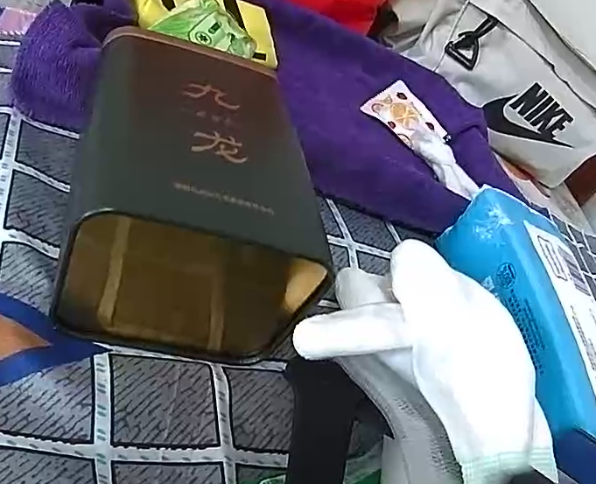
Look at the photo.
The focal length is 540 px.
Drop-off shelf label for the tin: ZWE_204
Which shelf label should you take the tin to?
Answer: Shelf label ZWE_204
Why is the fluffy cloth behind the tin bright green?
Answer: The fluffy cloth behind the tin isn't green; it is purple.
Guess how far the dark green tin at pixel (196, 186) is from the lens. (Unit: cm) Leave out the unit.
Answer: 15.3
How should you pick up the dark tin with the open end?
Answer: Grip it gently around its outer sides so that the thin walls don't dent.
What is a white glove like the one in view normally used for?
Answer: It is worn to protect the hand and keep handled items clean.
